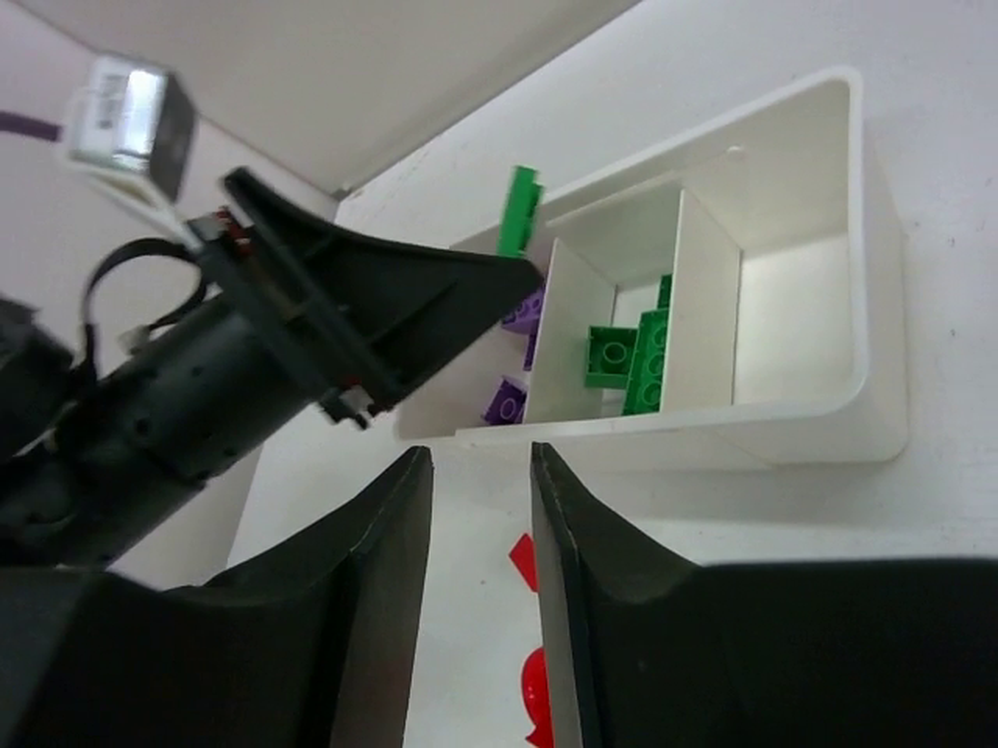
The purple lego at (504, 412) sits 24 cm from the gripper's fingertips.
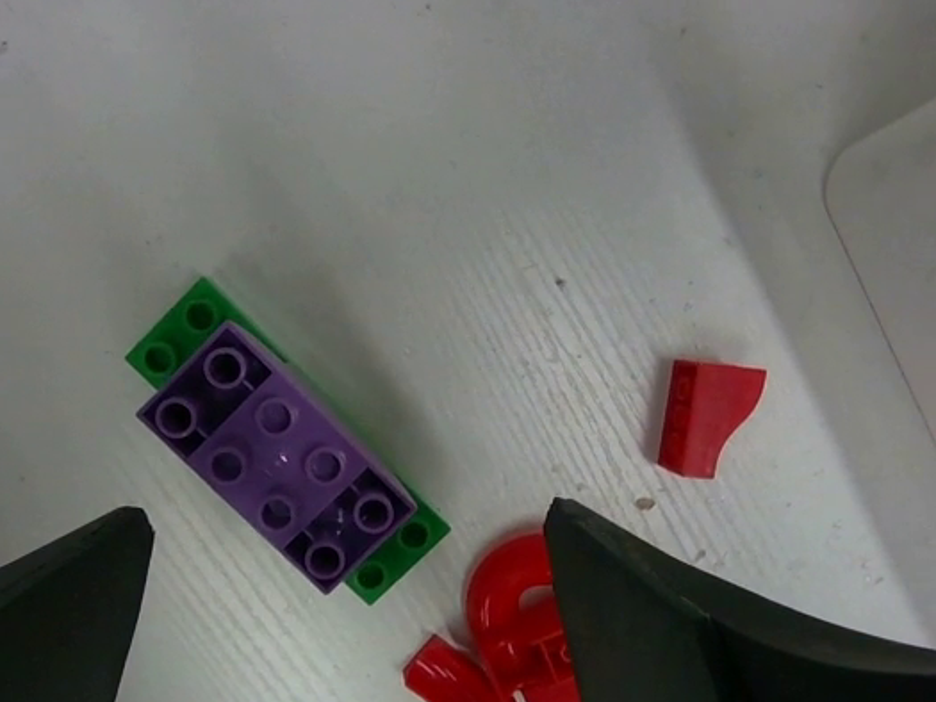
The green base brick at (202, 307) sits 7 cm from the gripper's fingertips.
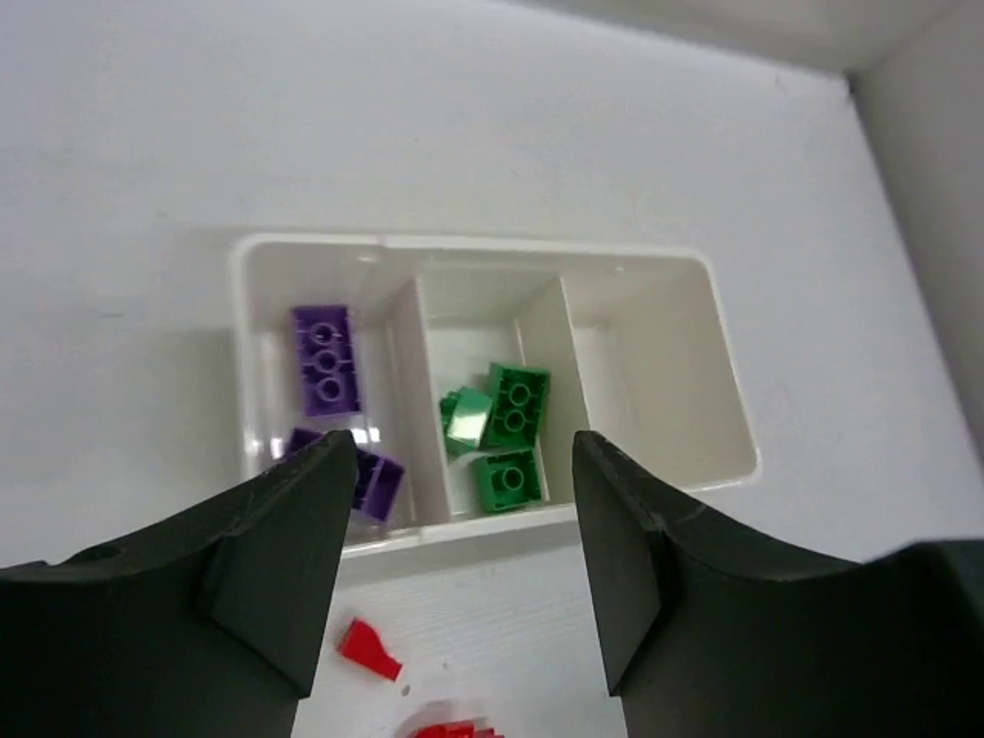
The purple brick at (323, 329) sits 21 cm from the gripper's fingertips.
